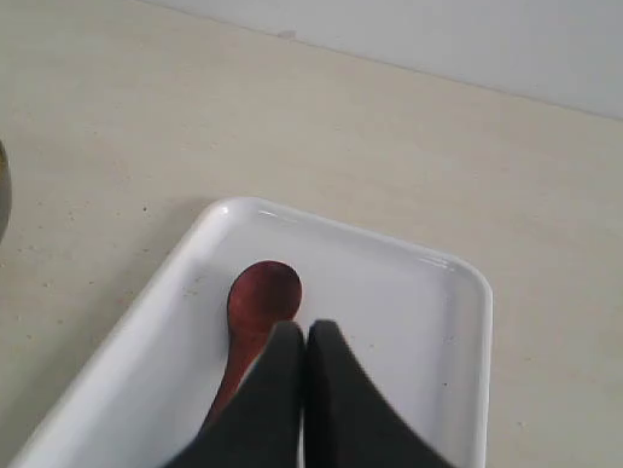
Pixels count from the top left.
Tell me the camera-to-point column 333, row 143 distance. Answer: 0.52 meters.
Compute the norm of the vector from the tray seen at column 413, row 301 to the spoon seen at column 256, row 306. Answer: 0.10 meters.
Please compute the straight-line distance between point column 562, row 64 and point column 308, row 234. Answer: 0.38 meters.
